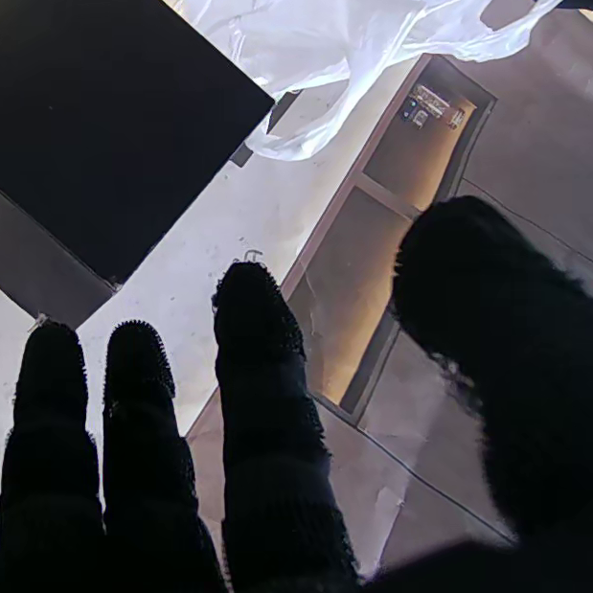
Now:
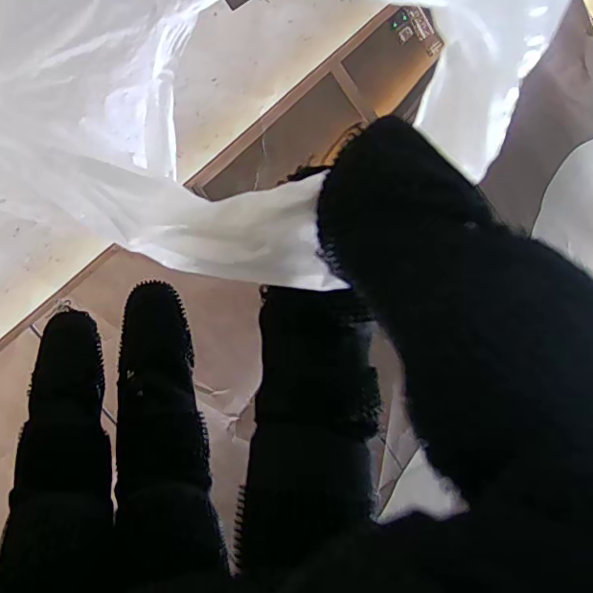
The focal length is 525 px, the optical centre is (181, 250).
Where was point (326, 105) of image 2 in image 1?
[362, 220]
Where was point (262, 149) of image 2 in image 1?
[308, 289]
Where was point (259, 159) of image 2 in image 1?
[308, 300]
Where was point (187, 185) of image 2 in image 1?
hidden
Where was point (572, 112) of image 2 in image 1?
out of view
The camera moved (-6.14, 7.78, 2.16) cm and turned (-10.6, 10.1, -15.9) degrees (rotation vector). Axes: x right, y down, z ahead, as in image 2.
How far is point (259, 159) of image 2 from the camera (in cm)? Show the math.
Same point in image 1: (308, 300)
Lens distortion: small
With the camera's turn undone = (308, 300) rotated by (10.6, -10.1, 15.9) degrees = (209, 223)
Shift in y = 223 - 159 = 64 px
Pixels from centre = 223 - 250 = -27 px
Depth = (focal length * move down - pixels from centre * move ahead) / shift = (525 * 7.78 - (-27) * 2.16) / 64 = (4084.5 - (-58.32)) / 64 = 4142.82 / 64 = 64.7 cm
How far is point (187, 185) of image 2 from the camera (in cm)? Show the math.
Same point in image 1: hidden, so can't triangulate
Depth: about 59.3 cm
